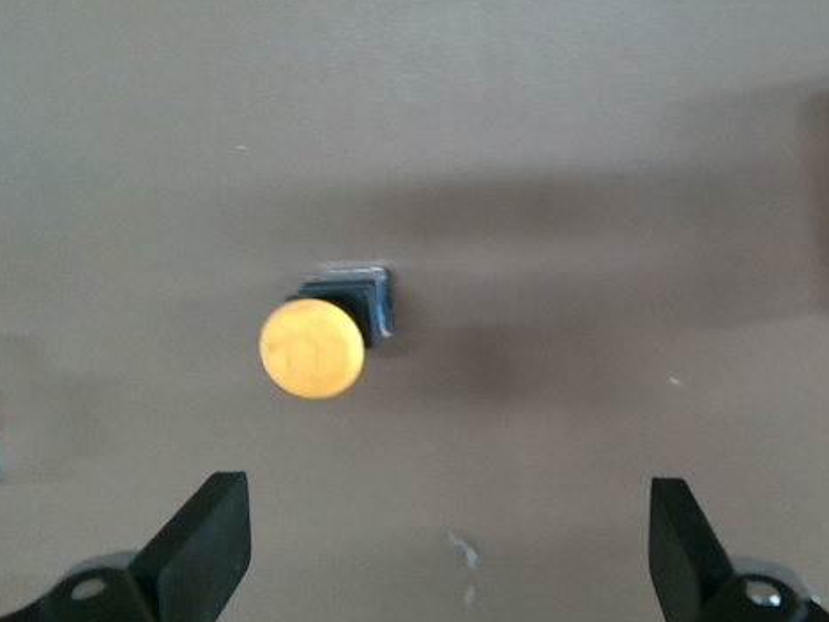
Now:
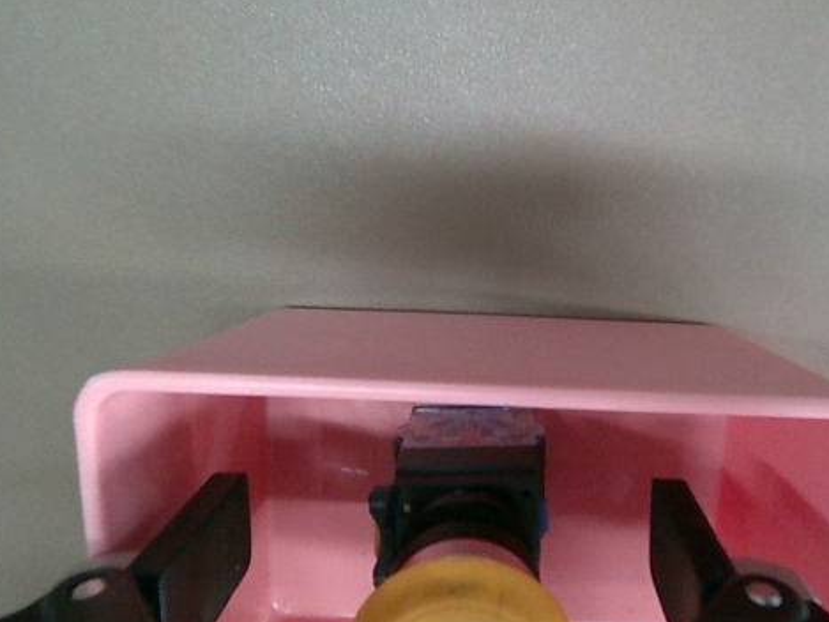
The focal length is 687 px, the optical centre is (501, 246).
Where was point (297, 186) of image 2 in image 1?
out of view
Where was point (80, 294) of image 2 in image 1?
[718, 107]
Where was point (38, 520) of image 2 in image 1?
[705, 255]
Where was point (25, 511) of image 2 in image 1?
[697, 251]
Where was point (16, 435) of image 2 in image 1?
[688, 204]
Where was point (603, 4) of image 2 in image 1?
out of view
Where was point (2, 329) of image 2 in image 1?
[675, 140]
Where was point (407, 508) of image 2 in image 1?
moved
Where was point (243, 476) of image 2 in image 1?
on the gripper
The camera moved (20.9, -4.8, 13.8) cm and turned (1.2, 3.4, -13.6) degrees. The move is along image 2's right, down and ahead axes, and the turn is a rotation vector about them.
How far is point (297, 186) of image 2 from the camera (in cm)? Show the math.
Same point in image 1: out of view, so can't triangulate
Depth ≈ 18.1 cm
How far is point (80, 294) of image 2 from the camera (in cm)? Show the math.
Same point in image 1: (718, 107)
Lens distortion: small
With the camera's turn undone = (718, 107) rotated by (-1.2, -3.4, 13.6) degrees = (698, 173)
Disparity in x = 698 - 80 = 618 px
Pixels from centre = 698 - 501 = 197 px
Depth = (focal length × move right - pixels from centre × move ahead) / disparity = (687 × 20.9 - 197 × 13.8) / 618 = (14358.3 - 2718.6) / 618 = 11639.7 / 618 = 18.8 cm
